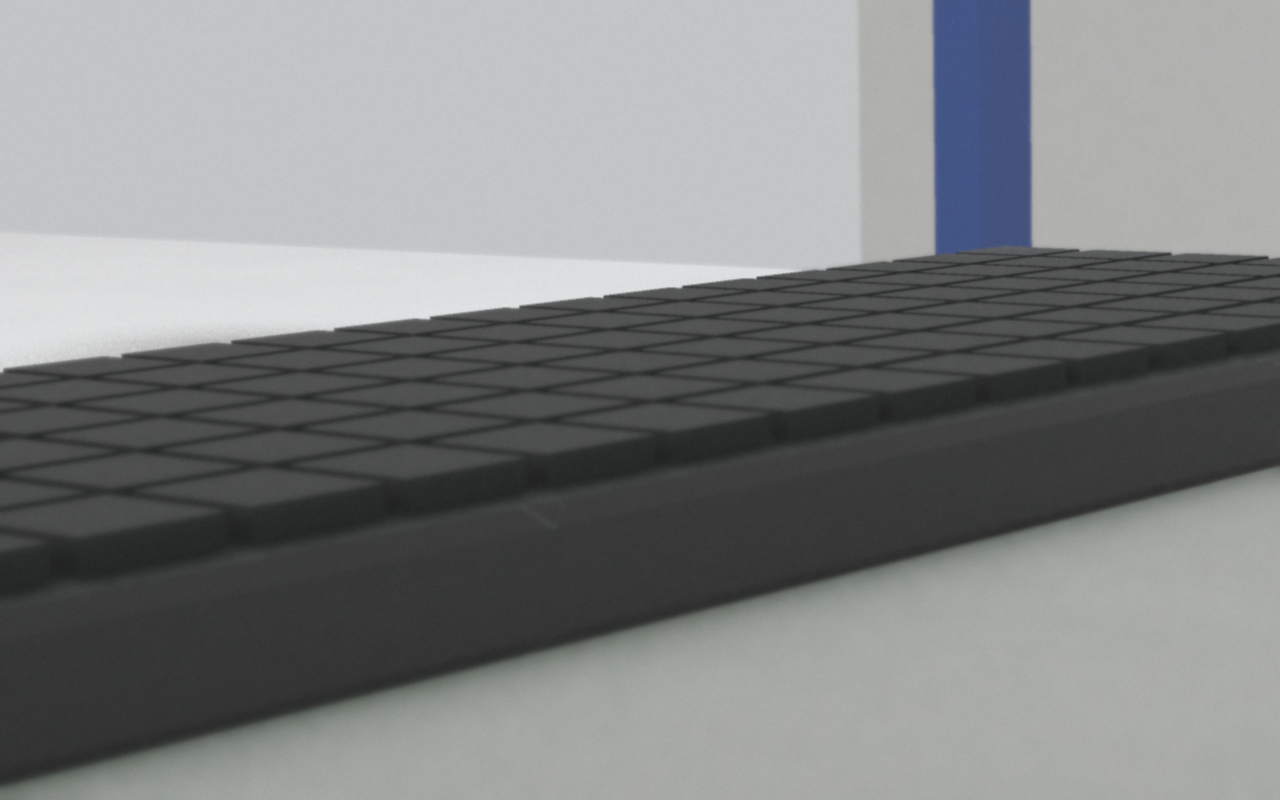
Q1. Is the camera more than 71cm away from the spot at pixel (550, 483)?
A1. no

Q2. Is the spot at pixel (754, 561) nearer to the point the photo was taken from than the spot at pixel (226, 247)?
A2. yes

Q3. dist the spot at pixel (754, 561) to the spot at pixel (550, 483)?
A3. Close to 2.4cm.

